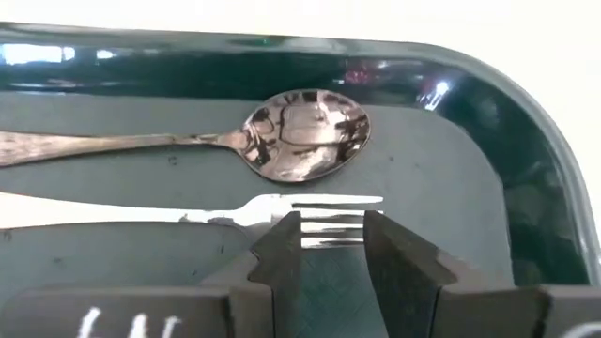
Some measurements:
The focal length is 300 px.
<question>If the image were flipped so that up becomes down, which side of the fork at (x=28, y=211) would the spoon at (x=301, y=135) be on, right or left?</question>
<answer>Right.</answer>
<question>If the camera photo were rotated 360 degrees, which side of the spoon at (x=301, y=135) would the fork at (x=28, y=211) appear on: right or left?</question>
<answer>Left.</answer>
